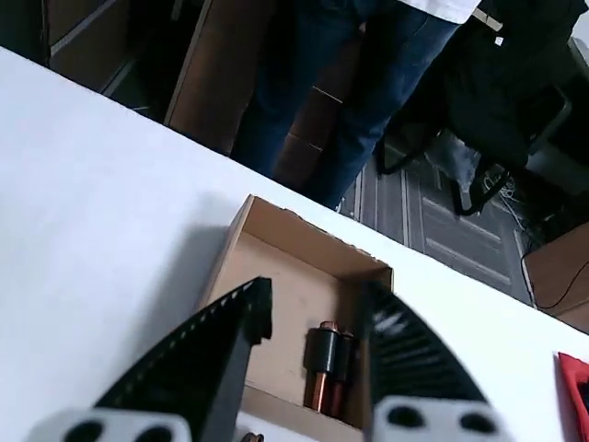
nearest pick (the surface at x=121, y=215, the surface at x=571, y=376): the surface at x=121, y=215
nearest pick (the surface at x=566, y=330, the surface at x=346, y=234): the surface at x=346, y=234
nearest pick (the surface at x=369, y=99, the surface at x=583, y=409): the surface at x=583, y=409
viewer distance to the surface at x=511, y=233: 2.192 meters
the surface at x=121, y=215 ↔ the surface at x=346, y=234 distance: 0.243 meters
